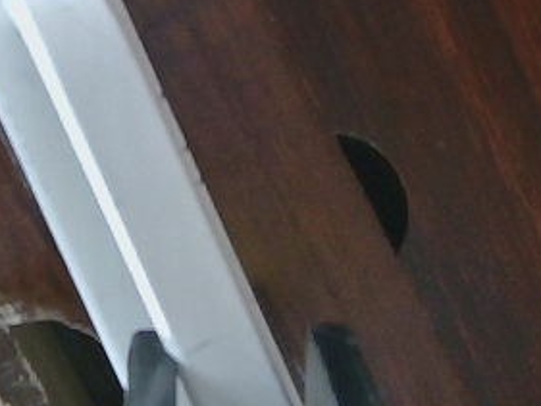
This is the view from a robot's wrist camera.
- the handle @ (108,181) depth from viewpoint: 13.4 centimetres.
- depth order the point at (270,93) vs the point at (118,104) - farther: The point at (270,93).
- the point at (54,62) distance from lens: 13.3 centimetres.
- estimated 3D distance, the handle @ (108,181) to the point at (118,104): 1.2 centimetres.
- the point at (10,83) depth value: 14.8 centimetres.
